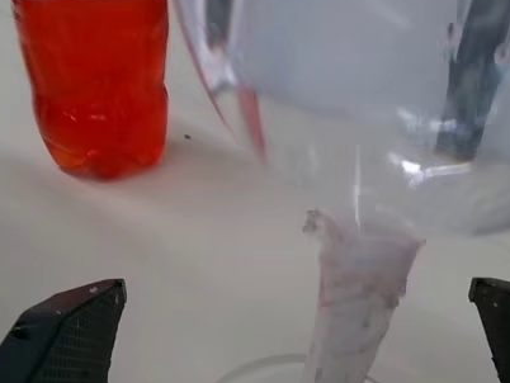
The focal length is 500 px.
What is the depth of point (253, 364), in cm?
15.7
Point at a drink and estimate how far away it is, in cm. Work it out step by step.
Pixel: (91, 33)
Edges: (31, 82), (163, 74)
Span in the image = sqrt((163 - 31)^2 + (82 - 74)^2) = 132 px
True span: about 6.1 cm
Depth = focal length * true span / span in the image = 500 * 6.1 / 132 = 23.1 cm
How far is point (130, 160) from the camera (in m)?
0.253
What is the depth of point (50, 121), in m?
0.233
